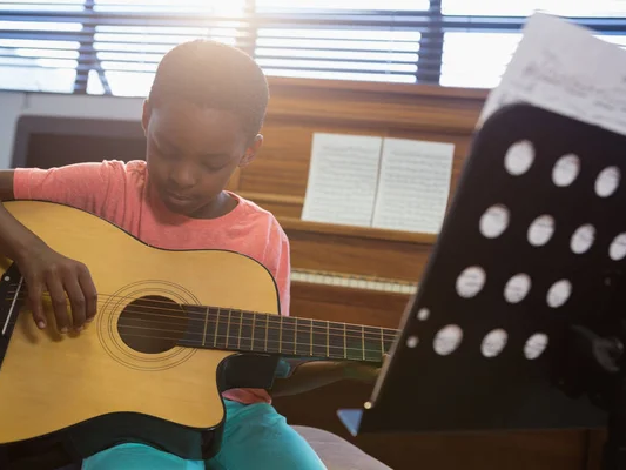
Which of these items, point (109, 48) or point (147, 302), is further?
point (109, 48)

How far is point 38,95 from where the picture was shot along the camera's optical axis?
2.56 m

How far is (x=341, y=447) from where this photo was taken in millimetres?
1339

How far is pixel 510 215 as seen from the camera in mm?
583

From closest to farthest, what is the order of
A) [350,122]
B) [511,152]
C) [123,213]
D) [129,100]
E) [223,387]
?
[511,152] < [223,387] < [123,213] < [350,122] < [129,100]

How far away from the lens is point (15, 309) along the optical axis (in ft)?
3.50

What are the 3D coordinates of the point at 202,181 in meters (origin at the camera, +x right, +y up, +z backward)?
(-0.24, 0.12, -1.17)

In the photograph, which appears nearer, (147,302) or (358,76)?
(147,302)

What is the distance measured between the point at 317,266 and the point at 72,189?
0.76 m

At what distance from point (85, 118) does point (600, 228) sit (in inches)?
81.5

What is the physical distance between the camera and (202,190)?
1189 millimetres

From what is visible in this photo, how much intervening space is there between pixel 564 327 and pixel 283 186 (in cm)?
131

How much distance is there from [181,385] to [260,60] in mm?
2082

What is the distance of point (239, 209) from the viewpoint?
1.38 m

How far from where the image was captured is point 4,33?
9.20 feet

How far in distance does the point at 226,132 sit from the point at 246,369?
0.50m

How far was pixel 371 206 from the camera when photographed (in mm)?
1787

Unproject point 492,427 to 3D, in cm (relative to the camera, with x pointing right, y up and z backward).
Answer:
(23, -24, -68)

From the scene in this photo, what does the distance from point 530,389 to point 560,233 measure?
0.21 metres

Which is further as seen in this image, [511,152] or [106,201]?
[106,201]

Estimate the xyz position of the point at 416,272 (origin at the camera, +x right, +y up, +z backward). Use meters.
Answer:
(0.33, -0.12, -1.70)

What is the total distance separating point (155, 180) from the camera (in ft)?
3.92

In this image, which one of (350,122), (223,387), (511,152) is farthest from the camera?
(350,122)
